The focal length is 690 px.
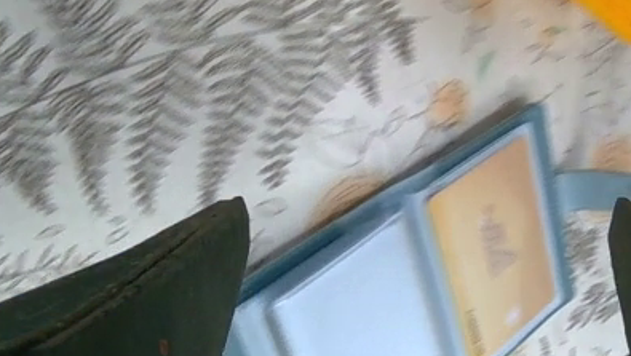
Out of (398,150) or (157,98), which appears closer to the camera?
(157,98)

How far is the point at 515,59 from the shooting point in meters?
0.264

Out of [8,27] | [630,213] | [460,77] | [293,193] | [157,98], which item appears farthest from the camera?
[460,77]

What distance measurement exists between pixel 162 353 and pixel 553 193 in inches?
8.43

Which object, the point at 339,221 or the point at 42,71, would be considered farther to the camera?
the point at 339,221

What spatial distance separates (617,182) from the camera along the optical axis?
0.310m

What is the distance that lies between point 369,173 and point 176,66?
0.077 m

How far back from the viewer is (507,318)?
28.3 cm

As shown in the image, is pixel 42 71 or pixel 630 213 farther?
pixel 42 71

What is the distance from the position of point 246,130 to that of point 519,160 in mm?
112

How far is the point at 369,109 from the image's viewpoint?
0.770 ft

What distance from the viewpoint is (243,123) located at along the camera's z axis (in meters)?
0.213

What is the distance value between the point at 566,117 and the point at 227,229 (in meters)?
0.201

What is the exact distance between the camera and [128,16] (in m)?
0.189

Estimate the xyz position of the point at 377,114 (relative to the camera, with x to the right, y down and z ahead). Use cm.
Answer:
(2.2, -2.2, 23.7)

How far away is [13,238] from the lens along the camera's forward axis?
0.623ft

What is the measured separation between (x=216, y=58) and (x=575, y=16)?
0.526 feet

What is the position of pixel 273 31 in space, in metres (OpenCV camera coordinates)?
(-0.012, -0.044, 0.210)

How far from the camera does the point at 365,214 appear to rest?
0.238 m

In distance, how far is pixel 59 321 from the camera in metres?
0.088

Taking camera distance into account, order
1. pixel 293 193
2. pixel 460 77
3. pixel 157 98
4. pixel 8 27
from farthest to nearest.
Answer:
1. pixel 460 77
2. pixel 293 193
3. pixel 157 98
4. pixel 8 27

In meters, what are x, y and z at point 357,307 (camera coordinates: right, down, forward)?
(0.015, 0.043, 0.233)

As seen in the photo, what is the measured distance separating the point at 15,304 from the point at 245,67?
123 millimetres
